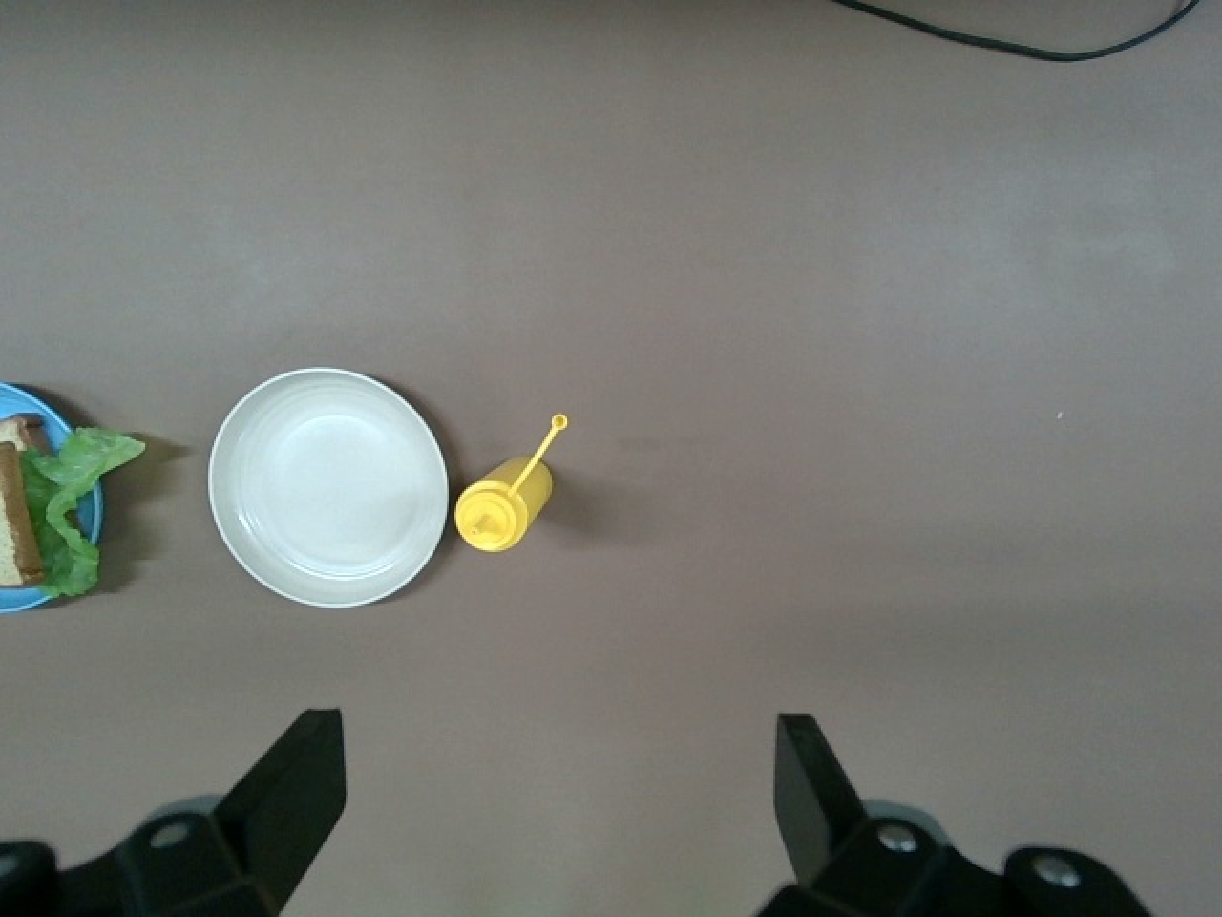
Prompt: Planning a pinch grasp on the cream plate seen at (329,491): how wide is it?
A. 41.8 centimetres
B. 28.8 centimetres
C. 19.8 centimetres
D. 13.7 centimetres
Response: C.

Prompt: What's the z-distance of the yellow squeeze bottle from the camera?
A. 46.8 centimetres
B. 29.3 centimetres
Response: A.

